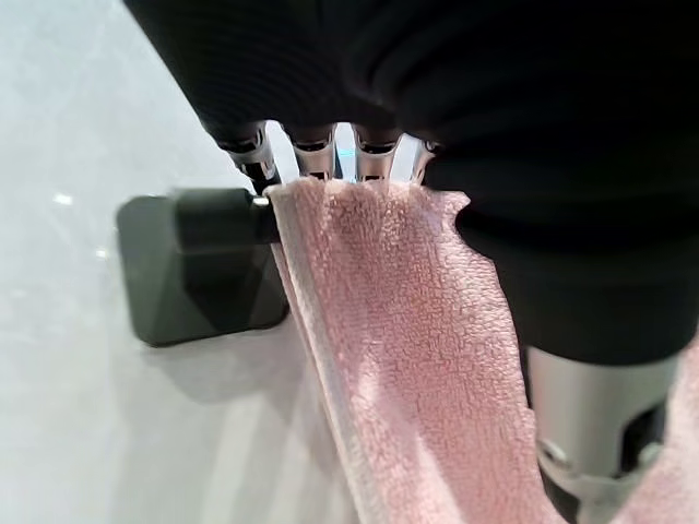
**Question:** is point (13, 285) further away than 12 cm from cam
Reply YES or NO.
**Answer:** YES

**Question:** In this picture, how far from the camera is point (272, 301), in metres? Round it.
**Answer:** 0.18 m

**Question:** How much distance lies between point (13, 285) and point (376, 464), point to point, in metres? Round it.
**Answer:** 0.17 m

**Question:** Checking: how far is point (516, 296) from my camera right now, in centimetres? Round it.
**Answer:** 6 cm

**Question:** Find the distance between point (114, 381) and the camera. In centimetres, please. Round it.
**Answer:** 15 cm

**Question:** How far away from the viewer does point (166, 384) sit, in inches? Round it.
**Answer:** 6 in

